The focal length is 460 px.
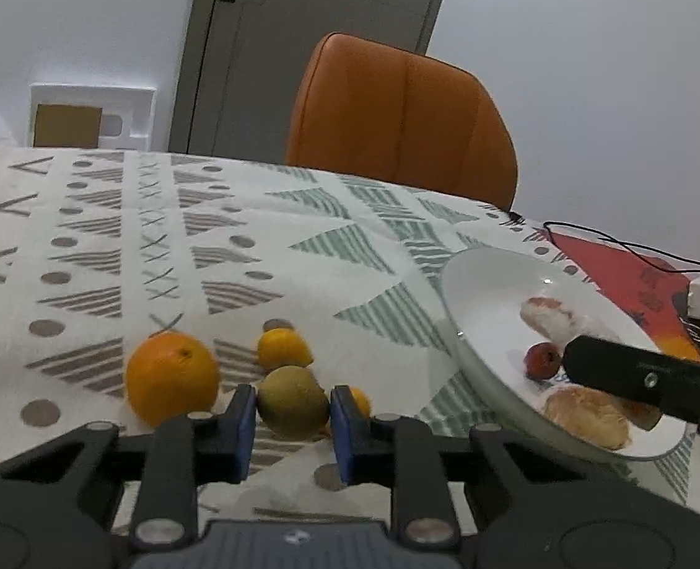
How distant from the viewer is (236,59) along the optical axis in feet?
4.734

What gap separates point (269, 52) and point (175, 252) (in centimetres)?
143.8

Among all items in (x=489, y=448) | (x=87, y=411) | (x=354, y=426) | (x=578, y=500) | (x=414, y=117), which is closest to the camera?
(x=578, y=500)

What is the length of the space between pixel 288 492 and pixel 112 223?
0.229 m

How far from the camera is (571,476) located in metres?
0.076

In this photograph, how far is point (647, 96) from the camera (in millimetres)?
827

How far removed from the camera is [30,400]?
163 millimetres

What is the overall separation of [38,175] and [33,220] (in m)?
0.088

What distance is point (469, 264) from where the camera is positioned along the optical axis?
1.067 ft

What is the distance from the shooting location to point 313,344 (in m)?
0.253

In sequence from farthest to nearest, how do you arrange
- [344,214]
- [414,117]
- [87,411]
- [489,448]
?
[414,117] > [344,214] > [87,411] > [489,448]

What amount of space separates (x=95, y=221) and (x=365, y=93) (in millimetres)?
540

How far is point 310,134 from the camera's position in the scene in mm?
636

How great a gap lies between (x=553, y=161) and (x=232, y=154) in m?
1.125

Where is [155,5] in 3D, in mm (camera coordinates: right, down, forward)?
(-621, -941, 1236)

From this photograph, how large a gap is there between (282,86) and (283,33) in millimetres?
202

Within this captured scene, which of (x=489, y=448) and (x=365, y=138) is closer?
(x=489, y=448)

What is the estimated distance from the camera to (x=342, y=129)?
68.4 cm

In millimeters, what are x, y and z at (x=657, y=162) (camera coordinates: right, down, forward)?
(685, -263, 823)

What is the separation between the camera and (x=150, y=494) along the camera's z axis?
64mm

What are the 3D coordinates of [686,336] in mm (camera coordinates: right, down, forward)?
(440, 65, 477)

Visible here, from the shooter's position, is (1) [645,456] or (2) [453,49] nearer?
(1) [645,456]
